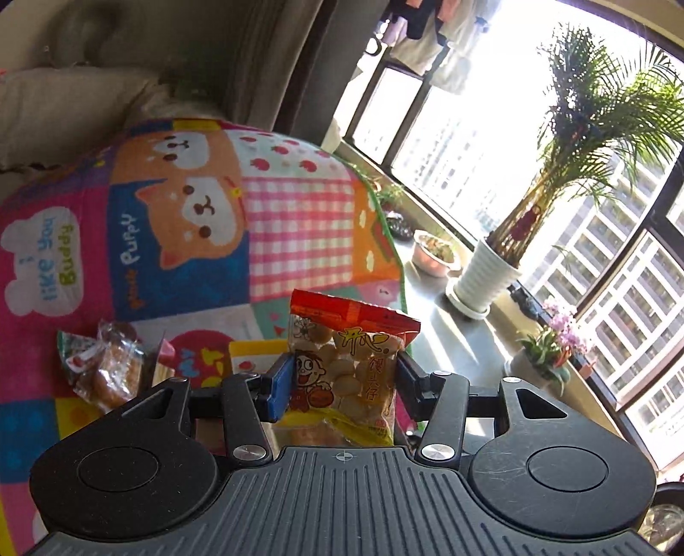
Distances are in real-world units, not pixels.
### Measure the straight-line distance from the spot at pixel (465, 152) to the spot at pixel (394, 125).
0.77 m

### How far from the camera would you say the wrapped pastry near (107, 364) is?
0.26 m

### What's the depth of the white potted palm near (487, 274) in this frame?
1.59 m

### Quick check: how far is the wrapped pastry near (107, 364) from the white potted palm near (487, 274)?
1.68 m

